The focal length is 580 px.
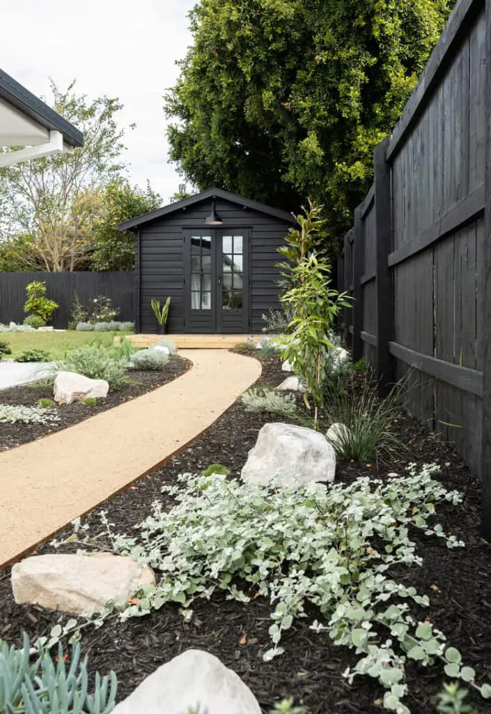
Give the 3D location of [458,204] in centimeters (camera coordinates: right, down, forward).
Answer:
(96, -69, 262)

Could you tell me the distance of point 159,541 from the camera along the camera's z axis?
2.19 metres

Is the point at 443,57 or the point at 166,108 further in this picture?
the point at 166,108

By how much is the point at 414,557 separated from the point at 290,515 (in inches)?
18.9

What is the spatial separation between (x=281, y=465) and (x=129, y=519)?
75cm

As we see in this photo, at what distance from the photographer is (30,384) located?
6.12 metres

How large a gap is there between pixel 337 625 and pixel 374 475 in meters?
1.38

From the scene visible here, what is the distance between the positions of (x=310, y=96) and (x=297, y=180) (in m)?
1.82

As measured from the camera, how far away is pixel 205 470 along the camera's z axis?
10.2 ft

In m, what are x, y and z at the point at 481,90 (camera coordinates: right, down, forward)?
(0.97, -1.09, 2.38)

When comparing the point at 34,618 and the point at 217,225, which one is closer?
the point at 34,618

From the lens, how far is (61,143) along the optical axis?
23.2 feet

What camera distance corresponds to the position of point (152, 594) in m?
1.80

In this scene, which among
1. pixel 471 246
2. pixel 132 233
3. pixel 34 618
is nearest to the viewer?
pixel 34 618

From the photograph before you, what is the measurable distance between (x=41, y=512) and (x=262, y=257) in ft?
35.5

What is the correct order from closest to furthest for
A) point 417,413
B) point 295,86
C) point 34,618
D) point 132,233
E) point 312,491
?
point 34,618
point 312,491
point 417,413
point 295,86
point 132,233

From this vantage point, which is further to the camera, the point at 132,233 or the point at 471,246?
the point at 132,233

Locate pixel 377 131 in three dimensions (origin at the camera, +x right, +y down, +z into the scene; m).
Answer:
(2.72, -4.64, 11.98)

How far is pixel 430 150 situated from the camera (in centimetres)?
335

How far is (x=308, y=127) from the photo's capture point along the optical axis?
482 inches

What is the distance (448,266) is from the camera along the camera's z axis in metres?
2.99

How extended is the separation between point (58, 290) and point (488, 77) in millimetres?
16658

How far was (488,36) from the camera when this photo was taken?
201 cm
